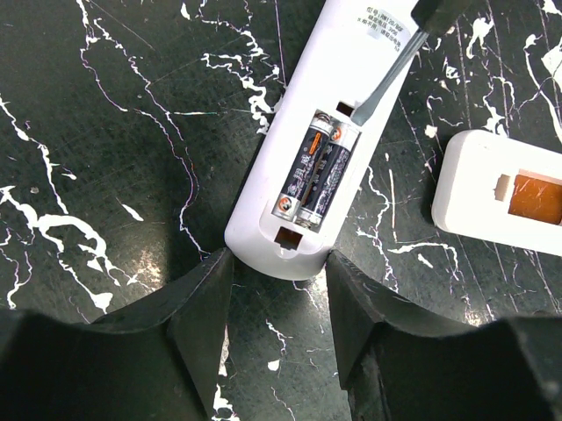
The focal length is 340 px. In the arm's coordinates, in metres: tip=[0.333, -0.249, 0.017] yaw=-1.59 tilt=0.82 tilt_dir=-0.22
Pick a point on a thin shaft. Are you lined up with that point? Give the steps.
Thin shaft: at (365, 110)
Going straight down, the gripper lands at: (277, 258)
Gap right in the picture ~ 0.029 m
Gap up in the picture ~ 0.061 m
Picture right, in the arm's axes = (cos(yaw), sin(yaw)) = (cos(-1.59), sin(-1.59)) = (-0.019, -1.000)
Picture up, in the arm's axes = (-sin(yaw), cos(yaw)) = (1.000, -0.019)
Move = gap right * picture right + gap up * picture up = 0.029 * (-0.019, -1.000) + 0.061 * (1.000, -0.019) = (0.060, -0.030) m
Goal = tip + move = (0.333, -0.249) + (0.060, -0.030) = (0.393, -0.279) m
Distance to move = sqrt(0.060**2 + (-0.030)**2) = 0.067 m
Lined up (within 0.02 m)? 0.067 >= 0.02, so no
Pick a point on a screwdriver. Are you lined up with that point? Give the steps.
Screwdriver: at (434, 17)
Going straight down, the gripper lands at: (277, 258)
Gap right in the picture ~ 0.031 m
Gap up in the picture ~ 0.078 m
Picture right, in the arm's axes = (cos(yaw), sin(yaw)) = (cos(-1.59), sin(-1.59)) = (-0.019, -1.000)
Picture up, in the arm's axes = (-sin(yaw), cos(yaw)) = (1.000, -0.019)
Move = gap right * picture right + gap up * picture up = 0.031 * (-0.019, -1.000) + 0.078 * (1.000, -0.019) = (0.077, -0.032) m
Goal = tip + move = (0.333, -0.249) + (0.077, -0.032) = (0.410, -0.281) m
Distance to move = sqrt(0.077**2 + (-0.032)**2) = 0.083 m
Lined up (within 0.02 m)? 0.083 >= 0.02, so no
